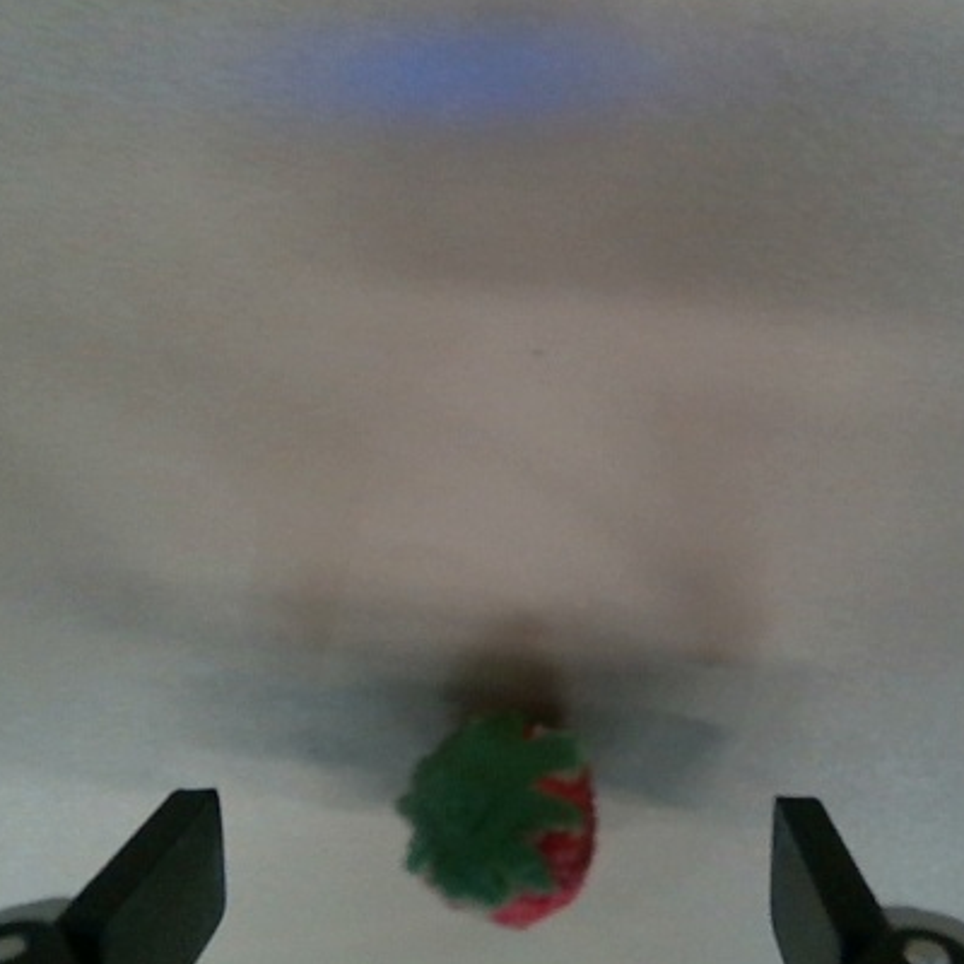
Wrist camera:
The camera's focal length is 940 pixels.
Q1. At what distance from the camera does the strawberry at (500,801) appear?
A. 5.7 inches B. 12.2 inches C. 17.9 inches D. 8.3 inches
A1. A. 5.7 inches

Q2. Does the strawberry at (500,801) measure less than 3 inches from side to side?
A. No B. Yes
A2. B. Yes

